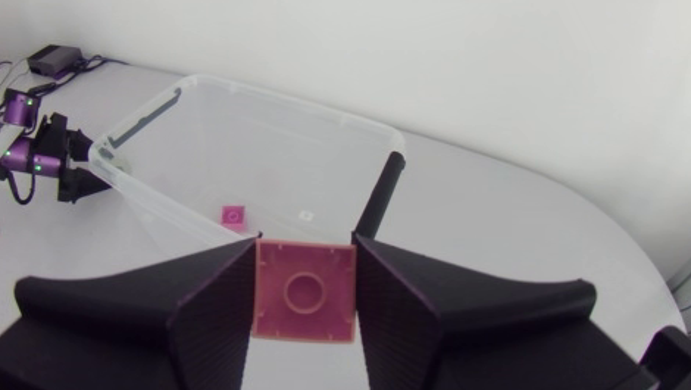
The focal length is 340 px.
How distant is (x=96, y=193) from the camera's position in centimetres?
43.8

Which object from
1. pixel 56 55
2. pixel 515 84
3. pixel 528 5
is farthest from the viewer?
pixel 56 55

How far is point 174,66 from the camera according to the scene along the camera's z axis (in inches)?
27.91

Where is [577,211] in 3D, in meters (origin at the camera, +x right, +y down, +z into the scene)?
(0.451, 0.045, 0.537)

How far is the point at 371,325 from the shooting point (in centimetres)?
8.3

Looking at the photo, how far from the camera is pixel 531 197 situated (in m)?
0.548

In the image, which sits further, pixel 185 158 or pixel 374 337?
pixel 185 158

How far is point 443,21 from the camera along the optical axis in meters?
0.479

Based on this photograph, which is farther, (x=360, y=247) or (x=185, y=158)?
(x=185, y=158)

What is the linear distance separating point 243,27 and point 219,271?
65.4 centimetres

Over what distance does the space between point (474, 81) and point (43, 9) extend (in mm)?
1387

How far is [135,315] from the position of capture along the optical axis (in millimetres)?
36

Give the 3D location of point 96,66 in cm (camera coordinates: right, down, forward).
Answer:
(-71.9, -35.6, 71.9)

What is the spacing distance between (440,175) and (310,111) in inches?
11.61

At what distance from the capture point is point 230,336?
0.230 ft

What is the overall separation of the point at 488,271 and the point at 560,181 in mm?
336

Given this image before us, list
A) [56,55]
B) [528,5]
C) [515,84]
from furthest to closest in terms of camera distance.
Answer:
[56,55] → [515,84] → [528,5]

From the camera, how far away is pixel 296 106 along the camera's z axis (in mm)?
354

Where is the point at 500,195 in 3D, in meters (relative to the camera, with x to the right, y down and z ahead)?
(0.273, 0.006, 0.545)

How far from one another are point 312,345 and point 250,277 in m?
0.296

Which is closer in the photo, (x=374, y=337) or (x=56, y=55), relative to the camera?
(x=374, y=337)

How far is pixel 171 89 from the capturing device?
1.165 feet

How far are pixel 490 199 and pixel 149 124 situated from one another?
52.3 cm
